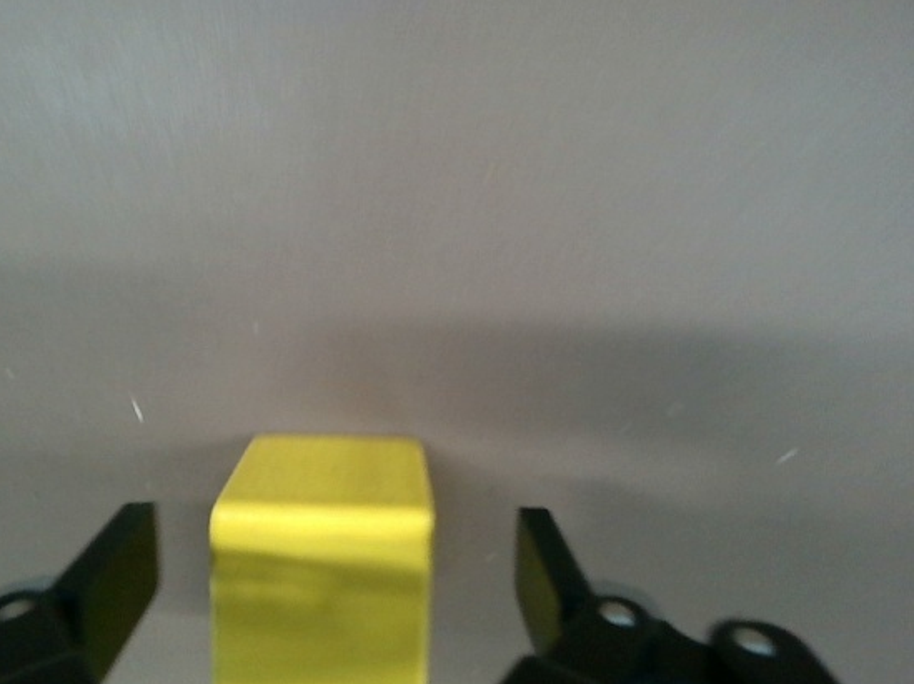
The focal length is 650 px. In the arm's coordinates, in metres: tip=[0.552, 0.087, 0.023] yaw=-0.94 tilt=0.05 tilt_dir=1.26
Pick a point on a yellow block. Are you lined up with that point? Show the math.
Yellow block: pixel (320, 518)
Spot straight below the gripper: (343, 526)
Offset right in the picture: about -0.003 m
Offset up in the picture: about 0.013 m
Picture right, in the arm's axes = (cos(yaw), sin(yaw)) = (cos(-0.94), sin(-0.94)) = (0.590, -0.808)
Picture up, in the arm's axes = (-sin(yaw), cos(yaw)) = (0.808, 0.590)
Move = offset right * picture right + offset up * picture up = -0.003 * (0.590, -0.808) + 0.013 * (0.808, 0.590) = (0.009, 0.010) m
New position = tip + move = (0.552, 0.087) + (0.009, 0.010) = (0.561, 0.097) m
Distance to move = sqrt(0.009^2 + 0.010^2) = 0.013 m
Lined up (within 0.02 m)? 0.013 < 0.02, so yes
